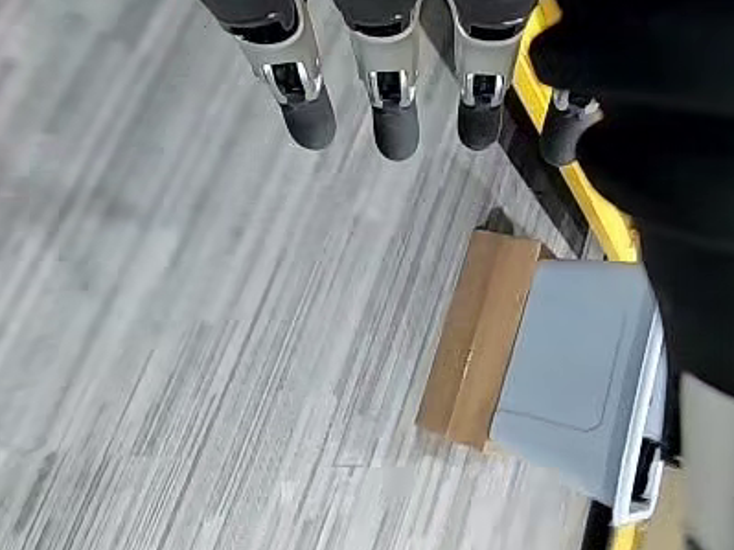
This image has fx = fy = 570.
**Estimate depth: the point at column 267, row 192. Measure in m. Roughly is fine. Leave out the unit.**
0.62

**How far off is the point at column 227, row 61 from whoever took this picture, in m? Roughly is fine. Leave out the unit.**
0.56

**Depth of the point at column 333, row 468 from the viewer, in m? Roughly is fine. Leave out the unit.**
0.77

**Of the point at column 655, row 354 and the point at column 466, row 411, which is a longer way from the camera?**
point at column 466, row 411

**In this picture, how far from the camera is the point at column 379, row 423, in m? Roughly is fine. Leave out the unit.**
0.83

